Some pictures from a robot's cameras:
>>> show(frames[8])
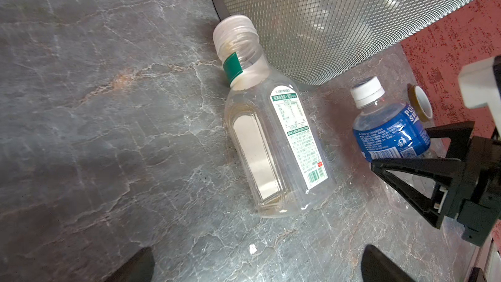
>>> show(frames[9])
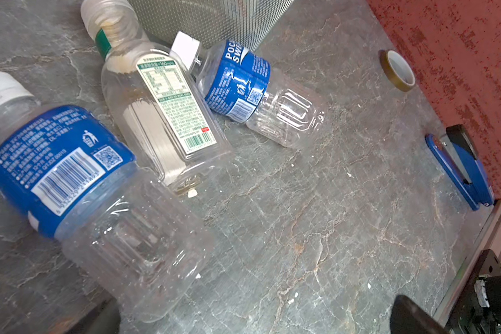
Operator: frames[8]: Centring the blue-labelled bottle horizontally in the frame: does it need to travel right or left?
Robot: left
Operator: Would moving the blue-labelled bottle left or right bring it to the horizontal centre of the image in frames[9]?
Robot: right
